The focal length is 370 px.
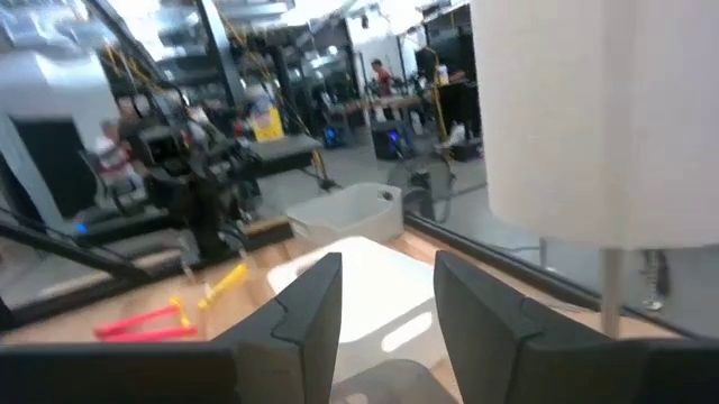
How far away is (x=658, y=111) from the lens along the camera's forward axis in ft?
0.518

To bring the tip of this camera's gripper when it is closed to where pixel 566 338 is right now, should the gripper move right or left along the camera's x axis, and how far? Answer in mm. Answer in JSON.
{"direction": "right", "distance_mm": 24}

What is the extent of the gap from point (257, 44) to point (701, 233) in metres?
1.301

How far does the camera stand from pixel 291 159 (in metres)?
1.060

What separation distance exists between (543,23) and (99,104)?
5.982 m

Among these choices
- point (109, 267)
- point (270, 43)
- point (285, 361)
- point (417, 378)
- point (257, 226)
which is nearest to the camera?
point (285, 361)

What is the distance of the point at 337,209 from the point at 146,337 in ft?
1.280

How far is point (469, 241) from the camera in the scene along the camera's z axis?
1.897ft

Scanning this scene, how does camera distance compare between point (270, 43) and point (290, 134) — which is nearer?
point (270, 43)

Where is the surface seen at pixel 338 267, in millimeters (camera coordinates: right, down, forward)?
(-4, 16, 91)

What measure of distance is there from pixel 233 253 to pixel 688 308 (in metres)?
1.919

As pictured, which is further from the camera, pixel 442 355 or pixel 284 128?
pixel 284 128

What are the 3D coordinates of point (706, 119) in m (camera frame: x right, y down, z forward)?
(0.149, -0.036, 0.154)

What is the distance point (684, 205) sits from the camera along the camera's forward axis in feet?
0.542

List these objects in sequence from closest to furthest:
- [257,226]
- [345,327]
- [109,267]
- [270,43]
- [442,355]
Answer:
[345,327]
[442,355]
[109,267]
[257,226]
[270,43]

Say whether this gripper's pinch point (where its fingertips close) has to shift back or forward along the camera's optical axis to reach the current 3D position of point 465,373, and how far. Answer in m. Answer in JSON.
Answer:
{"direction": "back", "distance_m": 0.026}

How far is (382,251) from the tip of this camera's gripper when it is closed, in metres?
0.334

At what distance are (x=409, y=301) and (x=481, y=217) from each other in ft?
9.037

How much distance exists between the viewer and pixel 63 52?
4.573m

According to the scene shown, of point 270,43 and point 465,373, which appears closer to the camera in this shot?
point 465,373

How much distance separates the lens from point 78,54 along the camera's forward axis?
461.3cm

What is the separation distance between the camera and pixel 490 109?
9.00 inches

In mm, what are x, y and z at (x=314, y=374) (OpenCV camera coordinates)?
(-7, 30, 64)

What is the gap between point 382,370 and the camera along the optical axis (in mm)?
259

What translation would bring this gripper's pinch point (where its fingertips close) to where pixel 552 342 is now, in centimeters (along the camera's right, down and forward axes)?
(2.1, 0.3, -5.2)

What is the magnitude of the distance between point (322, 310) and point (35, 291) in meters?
0.947

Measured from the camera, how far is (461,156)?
188.03 inches
